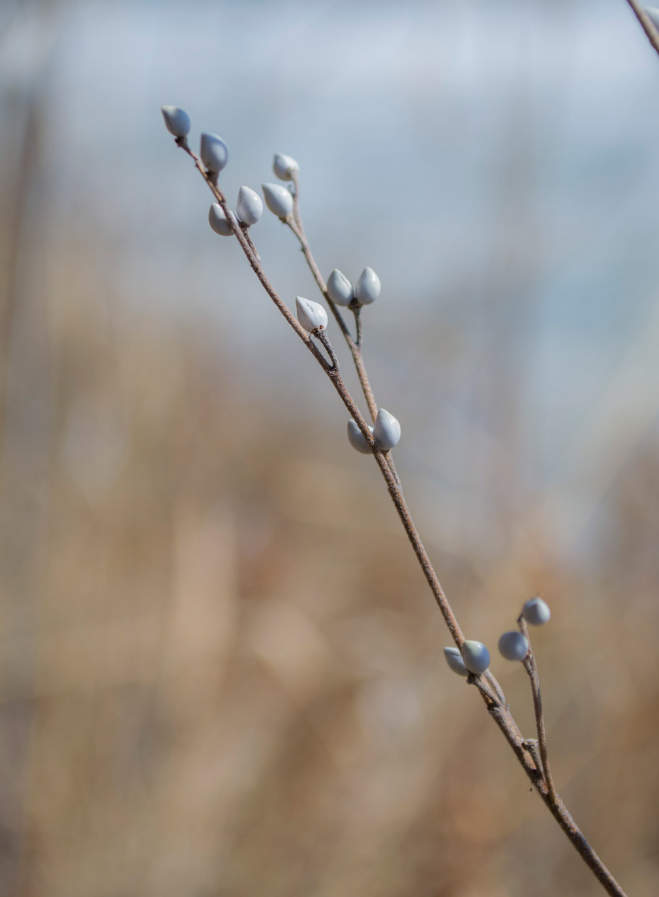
What's the biggest dimension of the thin brown branch seen at (539, 710), in millimeters? Digits only.
19

